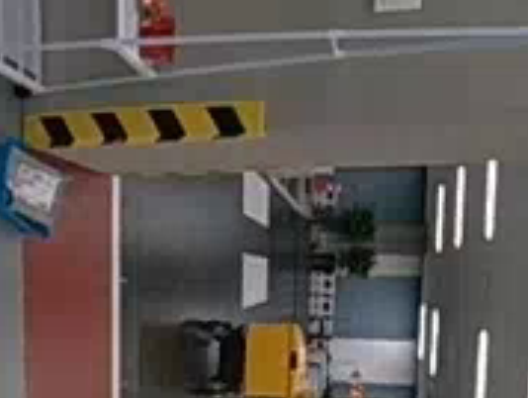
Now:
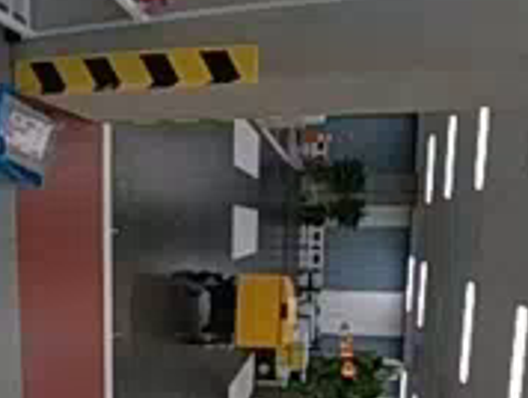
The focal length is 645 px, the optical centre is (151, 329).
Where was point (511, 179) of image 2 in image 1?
[522, 229]
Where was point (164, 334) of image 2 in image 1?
[172, 384]
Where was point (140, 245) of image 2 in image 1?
[149, 294]
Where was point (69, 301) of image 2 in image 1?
[76, 351]
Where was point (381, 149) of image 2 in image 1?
[390, 202]
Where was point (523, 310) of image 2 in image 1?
out of view
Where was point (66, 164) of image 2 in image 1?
[75, 216]
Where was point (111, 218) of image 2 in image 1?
[119, 268]
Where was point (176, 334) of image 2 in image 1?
[184, 383]
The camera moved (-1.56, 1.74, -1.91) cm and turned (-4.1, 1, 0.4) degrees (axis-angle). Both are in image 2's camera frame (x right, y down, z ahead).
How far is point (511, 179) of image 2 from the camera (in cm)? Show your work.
Match in image 1: (522, 229)
Lens distortion: small
With the camera's turn undone = (522, 229) rotated by (4.1, -1, -0.4) degrees = (511, 180)
Shift in y = 180 − 179 = 1 px, too small to triangulate
Depth by eye ≈ 646.9 cm
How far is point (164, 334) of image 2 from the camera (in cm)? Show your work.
Match in image 1: (172, 384)
Lens distortion: small
With the camera's turn undone = (172, 384) rotated by (4.1, -1, -0.4) degrees = (161, 338)
Shift in y = 338 − 334 = 4 px, too small to triangulate
Depth by eye ≈ 431.4 cm
